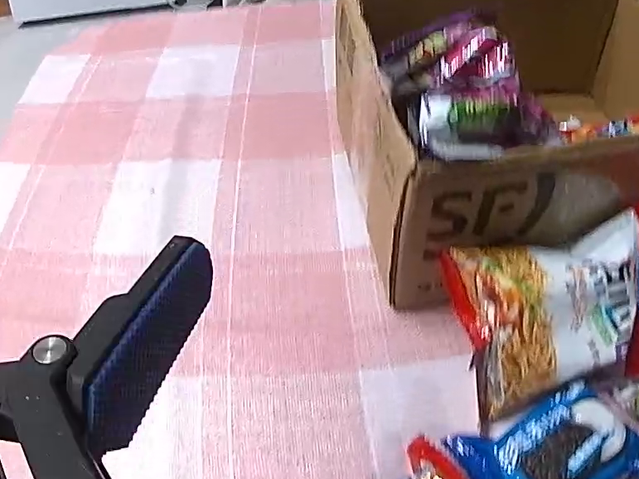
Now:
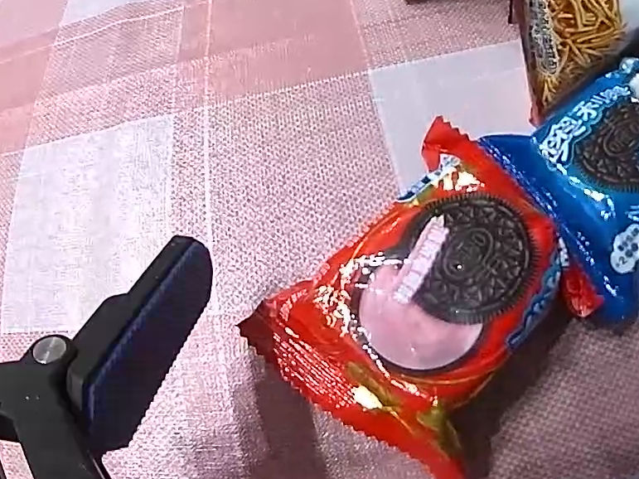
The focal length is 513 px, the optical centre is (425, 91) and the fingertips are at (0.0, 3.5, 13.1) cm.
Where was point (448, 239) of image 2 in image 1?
out of view
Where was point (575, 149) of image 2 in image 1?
[521, 457]
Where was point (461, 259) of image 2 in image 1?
out of view
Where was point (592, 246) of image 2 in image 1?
out of view
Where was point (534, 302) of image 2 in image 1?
out of view
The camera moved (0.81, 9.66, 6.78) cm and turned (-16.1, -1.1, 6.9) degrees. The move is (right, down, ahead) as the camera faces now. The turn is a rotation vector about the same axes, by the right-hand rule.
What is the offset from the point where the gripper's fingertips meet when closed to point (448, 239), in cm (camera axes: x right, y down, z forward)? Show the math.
Match in image 1: out of view, so can't triangulate
Depth ≈ 13.3 cm
Right of the camera ≈ 0.6 cm
Down from the camera ≈ 4.0 cm
Offset = (right, down, depth) − fingertips = (0.6, 4.0, 13.3) − (0.0, 3.5, 13.1) = (0.6, 0.5, 0.2) cm
Between the fingers? yes
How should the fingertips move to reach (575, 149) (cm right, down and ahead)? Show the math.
Match in image 1: (521, 457)
Lens distortion: too large to triangulate
Depth ≈ 16.1 cm
Right of the camera ≈ 4.9 cm
Down from the camera ≈ 1.9 cm
Offset = (right, down, depth) − fingertips = (4.9, 1.9, 16.1) − (0.0, 3.5, 13.1) = (4.9, -1.6, 3.0) cm
Between the fingers? no
